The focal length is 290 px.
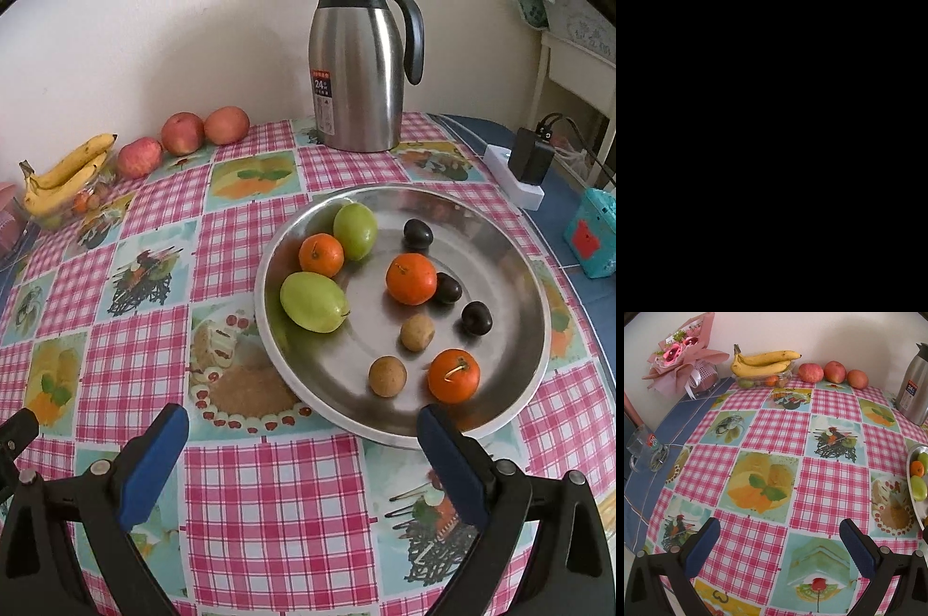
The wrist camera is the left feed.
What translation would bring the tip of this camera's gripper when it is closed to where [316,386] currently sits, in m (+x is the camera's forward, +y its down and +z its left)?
(0.052, 0.005, -0.008)

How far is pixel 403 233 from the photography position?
0.252 metres

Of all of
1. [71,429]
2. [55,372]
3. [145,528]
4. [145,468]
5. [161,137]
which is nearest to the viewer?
[145,468]

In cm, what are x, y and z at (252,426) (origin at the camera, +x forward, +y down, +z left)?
(18.5, 8.1, 3.8)

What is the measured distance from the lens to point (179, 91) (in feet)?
1.180

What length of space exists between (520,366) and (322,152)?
0.348 m

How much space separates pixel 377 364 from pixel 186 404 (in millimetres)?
142

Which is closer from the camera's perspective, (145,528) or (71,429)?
(145,528)

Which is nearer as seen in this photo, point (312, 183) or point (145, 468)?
point (145, 468)

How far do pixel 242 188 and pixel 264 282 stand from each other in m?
0.179

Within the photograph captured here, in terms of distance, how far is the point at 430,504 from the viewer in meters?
0.141

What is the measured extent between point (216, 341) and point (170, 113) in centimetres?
44.2

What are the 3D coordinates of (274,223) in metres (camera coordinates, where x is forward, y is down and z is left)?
(0.288, -0.086, 0.035)

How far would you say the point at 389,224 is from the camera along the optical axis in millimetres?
268

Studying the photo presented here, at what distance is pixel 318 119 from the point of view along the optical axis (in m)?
0.347

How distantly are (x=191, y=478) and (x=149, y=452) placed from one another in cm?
12.6

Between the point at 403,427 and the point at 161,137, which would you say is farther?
the point at 161,137

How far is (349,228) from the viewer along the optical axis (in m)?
0.232

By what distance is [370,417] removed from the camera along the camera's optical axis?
167 mm

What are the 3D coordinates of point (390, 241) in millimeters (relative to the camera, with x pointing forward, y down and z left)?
(260, -62, -77)

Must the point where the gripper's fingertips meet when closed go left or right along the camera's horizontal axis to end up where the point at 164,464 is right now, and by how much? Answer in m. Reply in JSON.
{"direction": "left", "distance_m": 0.046}

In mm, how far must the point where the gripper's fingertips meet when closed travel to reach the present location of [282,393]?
73

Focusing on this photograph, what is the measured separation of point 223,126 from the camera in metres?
0.375

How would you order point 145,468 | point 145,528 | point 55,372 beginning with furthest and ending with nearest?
point 55,372 > point 145,528 > point 145,468

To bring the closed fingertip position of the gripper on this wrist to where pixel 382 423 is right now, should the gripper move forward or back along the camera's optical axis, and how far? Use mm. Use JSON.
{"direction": "forward", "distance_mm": 37}

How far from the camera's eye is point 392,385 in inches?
6.86

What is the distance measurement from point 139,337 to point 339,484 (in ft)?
0.684
